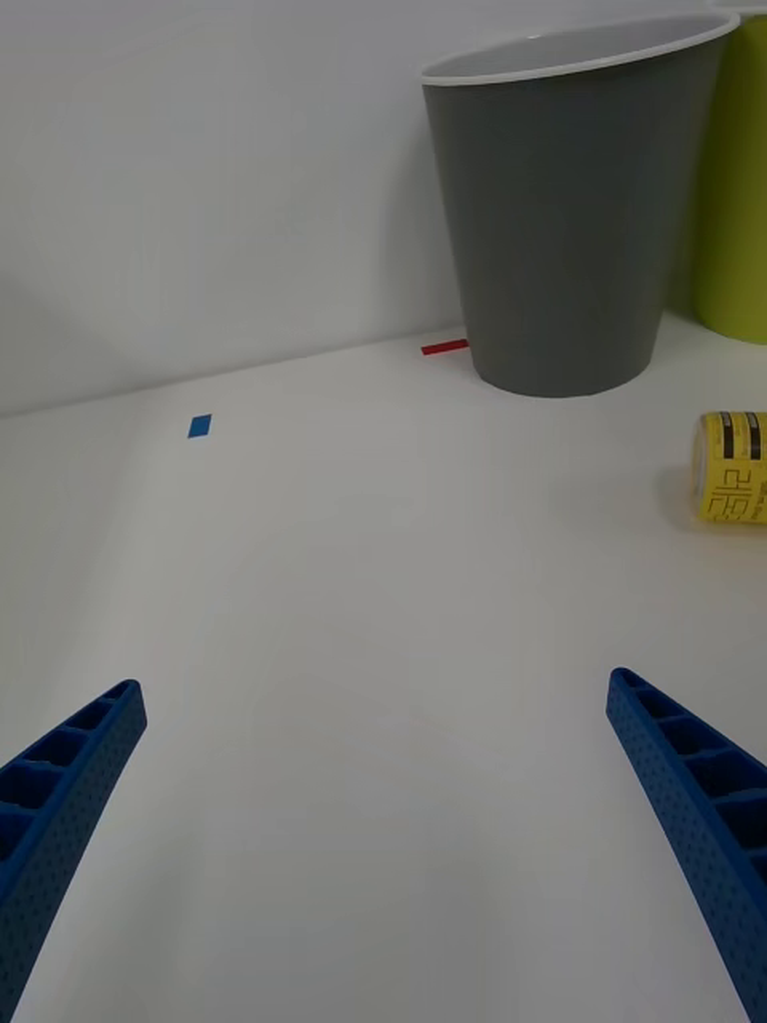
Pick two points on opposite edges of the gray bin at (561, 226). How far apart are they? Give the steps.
Real size ≈ 27.4 cm
Edge pixels: (577, 29), (634, 376)
Apparent size = √((634 − 577)² + (376 − 29)²) = 352 px
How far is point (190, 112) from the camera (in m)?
0.51
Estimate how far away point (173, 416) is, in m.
0.60
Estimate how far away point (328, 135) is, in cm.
52.7
